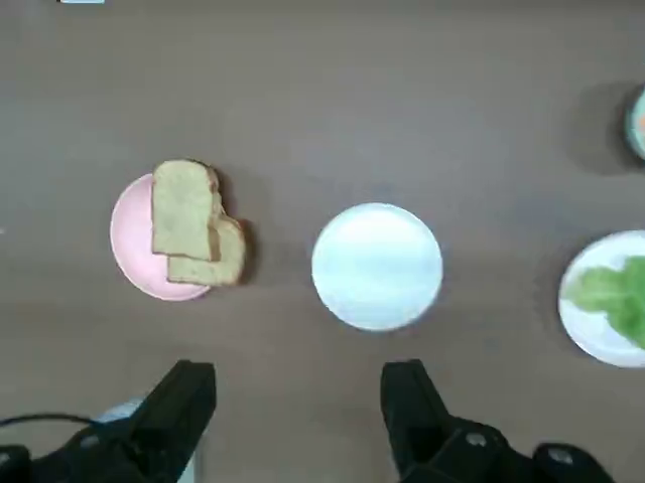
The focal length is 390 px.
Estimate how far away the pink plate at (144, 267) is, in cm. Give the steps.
Real size ≈ 18.5 cm
Edges: (121, 194), (176, 300)
Size in the image = sqrt((176 - 121)^2 + (300 - 194)^2) = 119 px
Distance from the camera = focal length * real size / size in the image = 390 * 18.5 / 119 = 60.6 cm
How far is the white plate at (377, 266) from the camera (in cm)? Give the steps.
Real size ≈ 18.5 cm
Edges: (312, 267), (441, 267)
Size in the image = 441 - 312 = 129 px
Distance from the camera = focal length * real size / size in the image = 390 * 18.5 / 129 = 55.9 cm
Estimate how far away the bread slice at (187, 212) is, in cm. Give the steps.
Real size ≈ 13.9 cm
Edges: (187, 160), (187, 256)
Size in the image = 256 - 160 = 96 px
Distance from the camera = focal length * real size / size in the image = 390 * 13.9 / 96 = 56.5 cm
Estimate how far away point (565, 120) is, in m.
0.518
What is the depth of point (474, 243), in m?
0.555
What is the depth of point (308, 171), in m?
0.579
